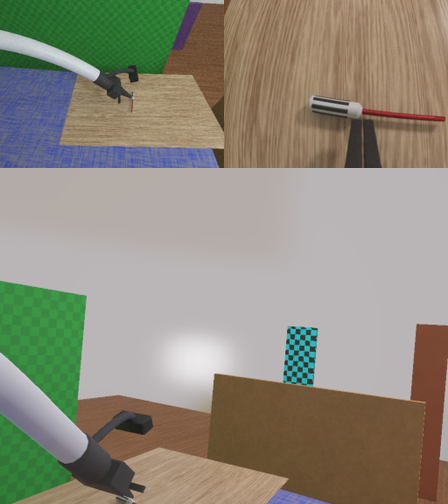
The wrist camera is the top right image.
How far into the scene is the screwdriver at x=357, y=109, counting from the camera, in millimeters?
approx. 125 mm
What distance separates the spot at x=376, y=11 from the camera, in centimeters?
approx. 16 cm
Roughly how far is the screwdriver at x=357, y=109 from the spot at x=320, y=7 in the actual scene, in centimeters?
approx. 11 cm
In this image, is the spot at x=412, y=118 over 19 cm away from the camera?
no
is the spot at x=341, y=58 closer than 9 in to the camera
yes
